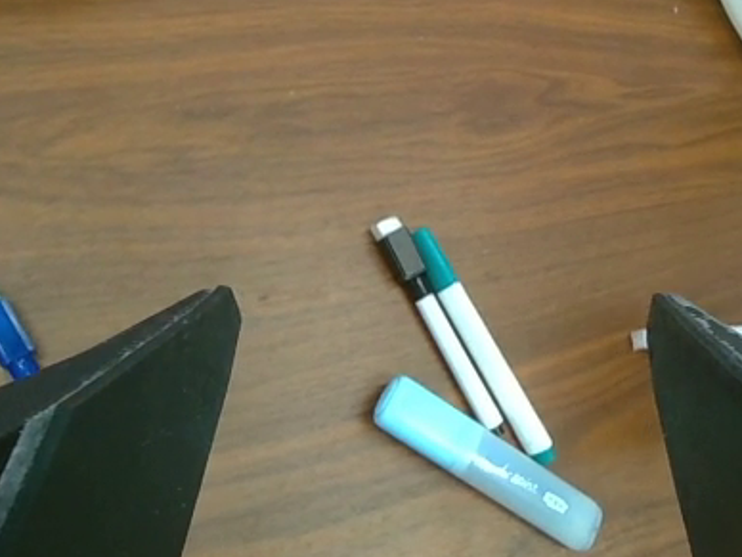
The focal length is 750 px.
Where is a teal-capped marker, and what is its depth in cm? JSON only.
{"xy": [530, 431], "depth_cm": 33.9}
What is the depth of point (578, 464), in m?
0.355
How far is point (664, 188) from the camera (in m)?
0.436
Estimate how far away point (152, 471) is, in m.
0.109
